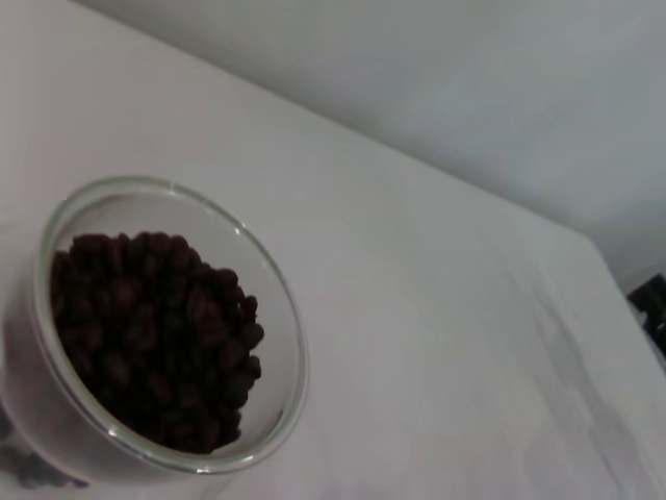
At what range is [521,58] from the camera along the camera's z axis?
0.511m

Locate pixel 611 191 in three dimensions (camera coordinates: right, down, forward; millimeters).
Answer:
(348, -75, 780)

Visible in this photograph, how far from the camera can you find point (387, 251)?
17.40 inches

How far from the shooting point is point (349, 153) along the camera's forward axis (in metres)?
0.478

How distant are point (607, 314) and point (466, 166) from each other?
0.264m

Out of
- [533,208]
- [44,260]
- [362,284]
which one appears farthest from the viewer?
[533,208]

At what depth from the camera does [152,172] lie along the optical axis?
1.012ft

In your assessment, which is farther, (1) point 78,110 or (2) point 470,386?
(2) point 470,386

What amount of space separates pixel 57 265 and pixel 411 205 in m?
0.370

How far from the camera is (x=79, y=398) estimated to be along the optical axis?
0.434 ft

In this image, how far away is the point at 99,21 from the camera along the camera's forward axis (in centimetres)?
34.1

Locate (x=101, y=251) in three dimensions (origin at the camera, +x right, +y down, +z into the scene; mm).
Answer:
(-63, 0, 180)

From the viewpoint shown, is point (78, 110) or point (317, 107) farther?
point (317, 107)

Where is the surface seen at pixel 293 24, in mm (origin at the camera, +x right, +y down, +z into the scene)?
(-21, -148, 412)

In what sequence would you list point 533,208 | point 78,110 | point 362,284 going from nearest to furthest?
point 78,110 < point 362,284 < point 533,208

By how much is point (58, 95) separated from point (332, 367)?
185 mm

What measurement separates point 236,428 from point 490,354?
0.322 meters

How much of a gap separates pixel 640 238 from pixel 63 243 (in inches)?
36.59

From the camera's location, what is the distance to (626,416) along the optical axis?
606 millimetres

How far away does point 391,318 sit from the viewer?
1.305 ft

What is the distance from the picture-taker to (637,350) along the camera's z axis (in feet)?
2.446

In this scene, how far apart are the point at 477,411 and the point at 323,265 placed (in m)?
0.142

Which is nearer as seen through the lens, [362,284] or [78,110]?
[78,110]
